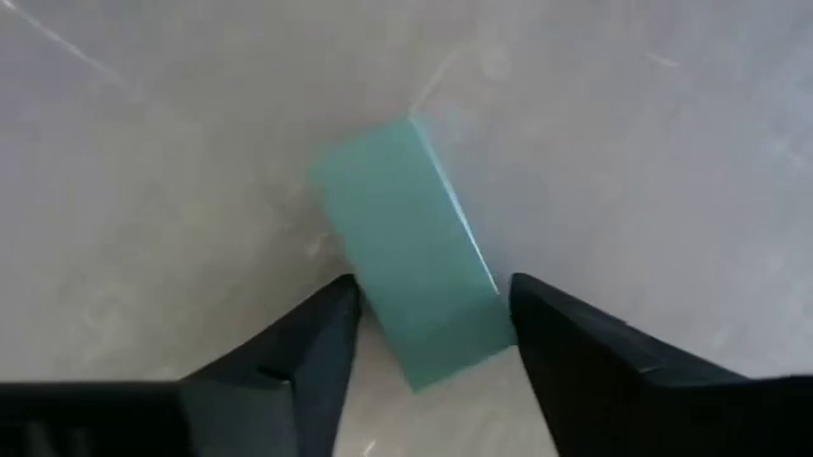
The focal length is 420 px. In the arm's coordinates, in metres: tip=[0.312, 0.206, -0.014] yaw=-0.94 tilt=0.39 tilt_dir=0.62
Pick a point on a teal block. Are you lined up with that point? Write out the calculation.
Teal block: at (410, 241)
Spot straight below the gripper: (444, 295)
Offset right in the image ≈ -0.009 m
Offset up in the image ≈ 0.014 m
Image right, in the arm's axes = (cos(yaw), sin(yaw)) = (cos(-0.94), sin(-0.94)) = (0.590, -0.808)
Image up, in the arm's axes = (-sin(yaw), cos(yaw)) = (0.808, 0.590)
Move = offset right × image right + offset up × image up = -0.009 × (0.590, -0.808) + 0.014 × (0.808, 0.590) = (0.006, 0.016) m
Target = tip + move = (0.312, 0.206) + (0.006, 0.016) = (0.318, 0.222) m
Length of the move = √(0.006² + 0.016²) = 0.017 m
Lined up (within 0.02 m)? 0.017 < 0.02, so yes
